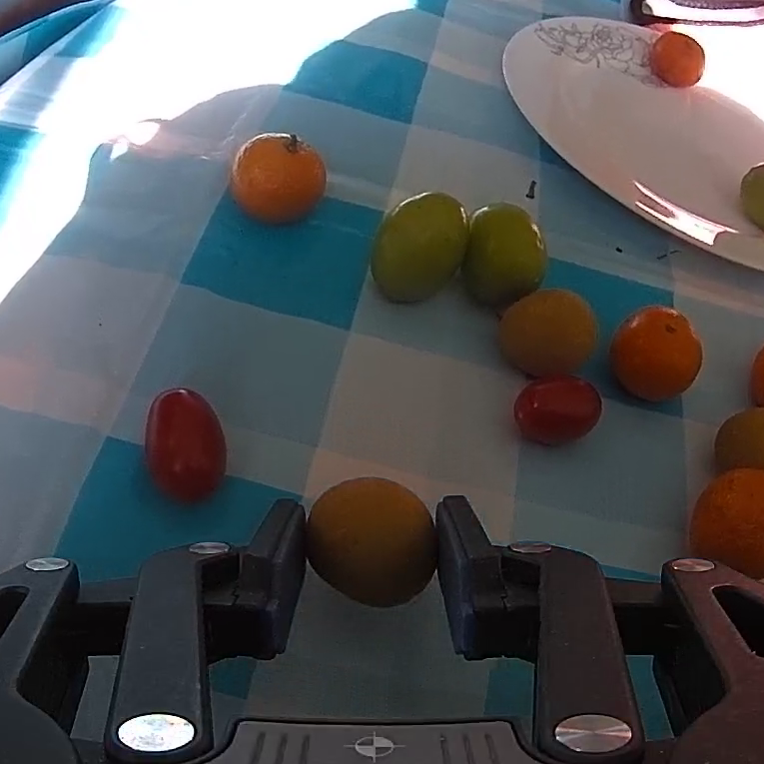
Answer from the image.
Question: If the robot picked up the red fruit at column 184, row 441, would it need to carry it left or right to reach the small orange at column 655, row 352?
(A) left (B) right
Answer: (B) right

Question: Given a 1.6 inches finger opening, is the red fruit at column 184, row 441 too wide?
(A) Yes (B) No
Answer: (B) No

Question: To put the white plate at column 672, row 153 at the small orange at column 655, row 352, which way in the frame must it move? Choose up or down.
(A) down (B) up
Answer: (A) down

